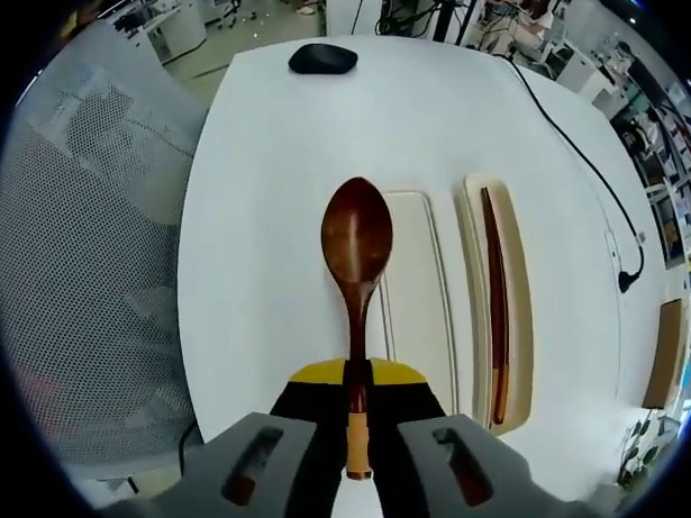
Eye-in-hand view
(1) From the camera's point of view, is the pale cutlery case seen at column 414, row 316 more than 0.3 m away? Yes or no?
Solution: no
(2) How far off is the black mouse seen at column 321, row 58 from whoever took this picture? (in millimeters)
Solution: 242 mm
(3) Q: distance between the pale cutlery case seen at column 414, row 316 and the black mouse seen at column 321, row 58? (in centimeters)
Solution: 34.0 cm
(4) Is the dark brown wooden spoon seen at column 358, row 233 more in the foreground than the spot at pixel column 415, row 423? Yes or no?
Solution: no
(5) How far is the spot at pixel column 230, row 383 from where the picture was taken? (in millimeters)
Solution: 166 mm
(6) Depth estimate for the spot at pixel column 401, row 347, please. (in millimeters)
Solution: 175 mm
